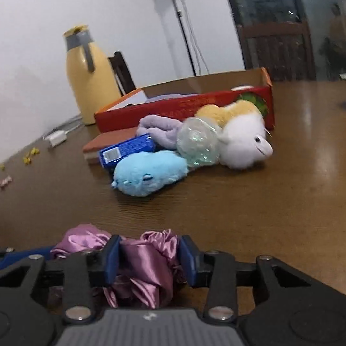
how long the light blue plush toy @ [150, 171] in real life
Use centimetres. 9.3cm
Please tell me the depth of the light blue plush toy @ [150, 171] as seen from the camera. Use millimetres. 264mm
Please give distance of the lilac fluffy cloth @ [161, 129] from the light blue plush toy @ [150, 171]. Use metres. 0.106m
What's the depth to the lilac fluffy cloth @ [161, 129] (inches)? 13.6in
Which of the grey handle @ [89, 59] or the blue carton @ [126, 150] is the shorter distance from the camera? the blue carton
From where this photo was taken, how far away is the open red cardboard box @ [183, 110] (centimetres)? 37.8cm
